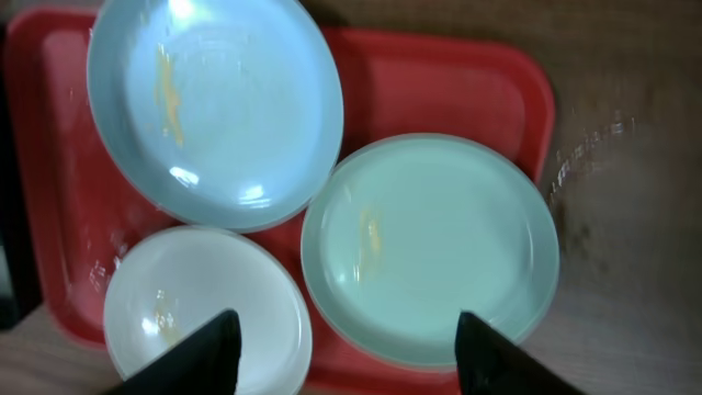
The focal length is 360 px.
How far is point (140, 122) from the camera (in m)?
0.274
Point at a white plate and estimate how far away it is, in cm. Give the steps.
Position in the image: (195, 272)
Edge pixels: (106, 296), (309, 322)
Size in the image = √((309 − 106)² + (322 − 296)²) = 205 px
True size ≈ 17.9 cm
Distance from the camera = focal length × true size ÷ size in the image = 360 × 17.9 ÷ 205 = 31.4 cm
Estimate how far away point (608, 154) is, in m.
0.258
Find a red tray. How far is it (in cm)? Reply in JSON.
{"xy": [428, 83], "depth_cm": 25.7}
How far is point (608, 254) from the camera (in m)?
0.277
